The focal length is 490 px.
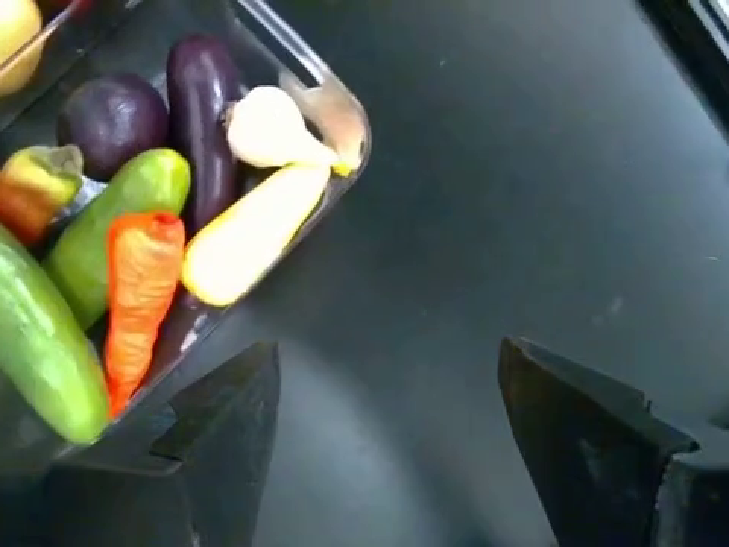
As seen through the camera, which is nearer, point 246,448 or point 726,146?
point 246,448

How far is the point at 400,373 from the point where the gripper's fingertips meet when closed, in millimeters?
238

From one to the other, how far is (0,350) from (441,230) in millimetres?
268

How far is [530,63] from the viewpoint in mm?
362

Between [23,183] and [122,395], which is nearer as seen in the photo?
[23,183]

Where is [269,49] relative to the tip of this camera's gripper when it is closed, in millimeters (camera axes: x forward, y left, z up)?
(153, 59, 139)

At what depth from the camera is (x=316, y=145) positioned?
297mm

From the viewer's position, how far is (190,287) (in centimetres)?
26.9

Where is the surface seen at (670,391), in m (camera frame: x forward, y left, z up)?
(0.361, -0.222, -0.086)

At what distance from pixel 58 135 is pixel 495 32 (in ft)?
0.97

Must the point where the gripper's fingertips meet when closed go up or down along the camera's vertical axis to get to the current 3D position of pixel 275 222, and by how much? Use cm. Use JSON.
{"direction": "up", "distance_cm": 4.9}

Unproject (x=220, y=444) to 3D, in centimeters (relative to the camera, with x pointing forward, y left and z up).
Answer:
(6.9, 2.0, -2.4)

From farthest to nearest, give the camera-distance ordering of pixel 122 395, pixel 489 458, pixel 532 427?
pixel 489 458, pixel 122 395, pixel 532 427

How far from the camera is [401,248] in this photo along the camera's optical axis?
0.35 meters

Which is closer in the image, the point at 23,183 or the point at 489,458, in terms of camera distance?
the point at 23,183

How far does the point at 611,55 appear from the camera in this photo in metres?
0.37

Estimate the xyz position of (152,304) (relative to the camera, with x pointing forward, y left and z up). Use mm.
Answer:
(259, 112, -16)

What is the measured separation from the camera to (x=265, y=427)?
3.58 inches

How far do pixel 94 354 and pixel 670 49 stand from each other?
17.66 inches

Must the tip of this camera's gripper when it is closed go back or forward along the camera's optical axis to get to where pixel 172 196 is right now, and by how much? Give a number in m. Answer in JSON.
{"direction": "forward", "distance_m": 0.162}

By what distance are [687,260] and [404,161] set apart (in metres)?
0.22

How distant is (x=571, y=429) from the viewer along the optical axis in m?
0.08

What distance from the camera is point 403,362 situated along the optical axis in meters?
0.34

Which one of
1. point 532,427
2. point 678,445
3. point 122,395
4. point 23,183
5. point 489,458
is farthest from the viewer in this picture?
point 489,458

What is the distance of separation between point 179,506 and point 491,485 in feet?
1.08

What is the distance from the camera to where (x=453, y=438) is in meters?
0.34

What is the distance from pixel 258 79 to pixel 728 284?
372mm
